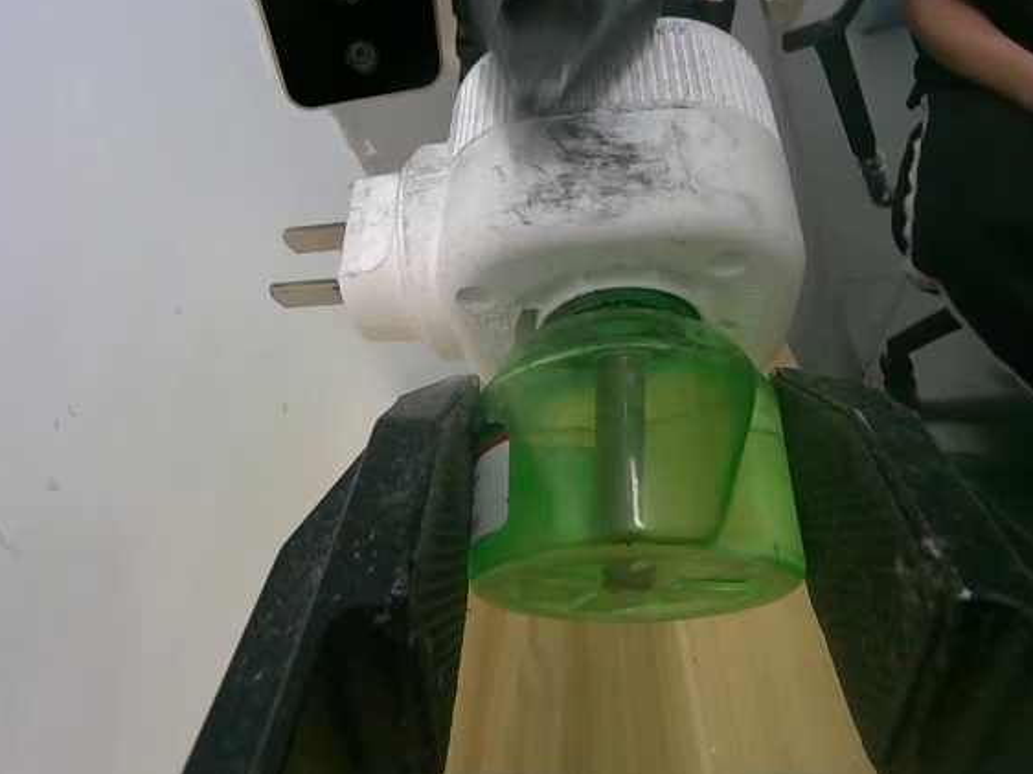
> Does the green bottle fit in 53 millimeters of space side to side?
Yes.
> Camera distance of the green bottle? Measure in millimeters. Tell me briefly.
73 millimeters.
